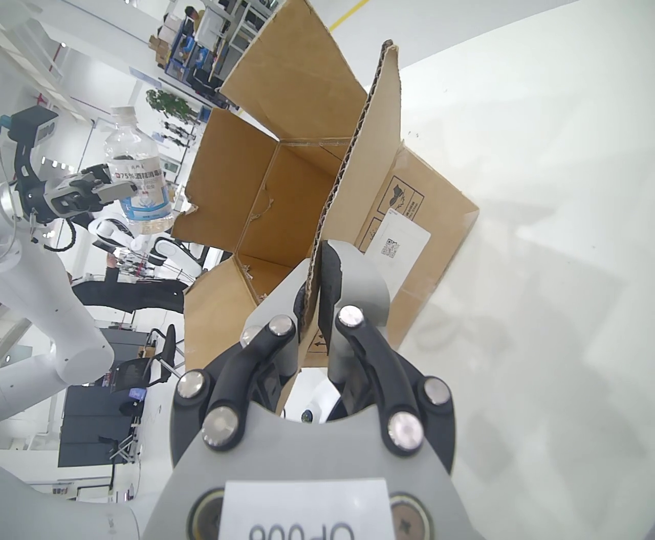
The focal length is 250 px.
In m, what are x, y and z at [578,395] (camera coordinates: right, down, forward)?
(0.218, 0.111, 0.185)

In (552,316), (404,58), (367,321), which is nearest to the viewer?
(367,321)

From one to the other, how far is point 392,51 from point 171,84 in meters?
6.67

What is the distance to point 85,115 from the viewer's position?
543.5cm

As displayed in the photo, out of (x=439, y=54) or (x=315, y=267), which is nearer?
(x=315, y=267)

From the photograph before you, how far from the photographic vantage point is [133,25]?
422.2 cm

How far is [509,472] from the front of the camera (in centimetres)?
20.7

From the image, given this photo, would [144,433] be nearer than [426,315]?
No

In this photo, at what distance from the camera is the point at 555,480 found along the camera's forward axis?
179 mm

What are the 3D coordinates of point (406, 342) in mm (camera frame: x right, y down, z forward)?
(114, 106, 321)

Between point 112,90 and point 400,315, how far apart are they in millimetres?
8050

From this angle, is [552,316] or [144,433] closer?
[552,316]

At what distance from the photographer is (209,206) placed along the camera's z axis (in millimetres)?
375

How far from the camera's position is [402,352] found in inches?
12.71

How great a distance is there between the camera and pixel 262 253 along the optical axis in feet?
1.46

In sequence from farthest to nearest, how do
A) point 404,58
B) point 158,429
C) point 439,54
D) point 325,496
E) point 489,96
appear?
1. point 158,429
2. point 404,58
3. point 439,54
4. point 489,96
5. point 325,496

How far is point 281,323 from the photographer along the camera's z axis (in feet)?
0.28

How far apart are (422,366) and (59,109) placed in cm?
889.0

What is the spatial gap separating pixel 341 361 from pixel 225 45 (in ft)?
20.19

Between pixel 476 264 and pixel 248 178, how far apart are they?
1.106ft

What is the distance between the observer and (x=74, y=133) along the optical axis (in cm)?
543.4

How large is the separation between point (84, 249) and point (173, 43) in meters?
4.64

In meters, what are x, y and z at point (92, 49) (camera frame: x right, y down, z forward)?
(-4.259, -4.018, 4.064)
